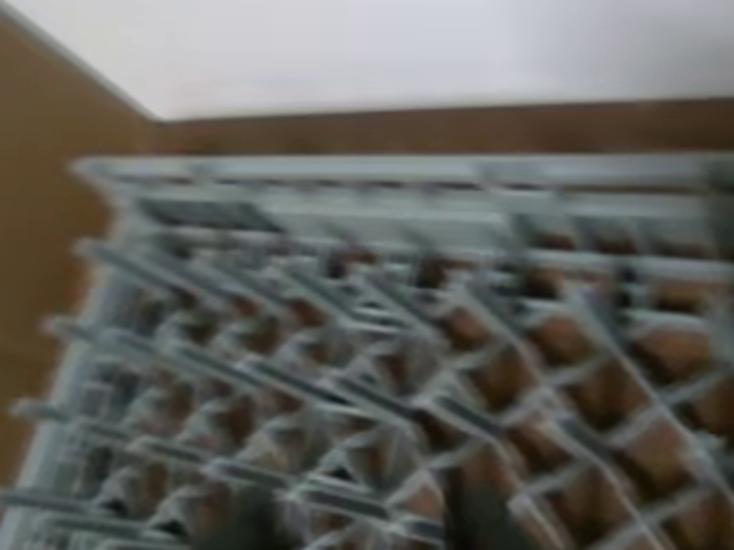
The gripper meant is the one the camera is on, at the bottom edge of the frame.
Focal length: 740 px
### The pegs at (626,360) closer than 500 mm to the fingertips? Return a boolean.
True

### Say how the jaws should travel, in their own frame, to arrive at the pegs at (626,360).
132 mm right, then 125 mm down, then 227 mm forward

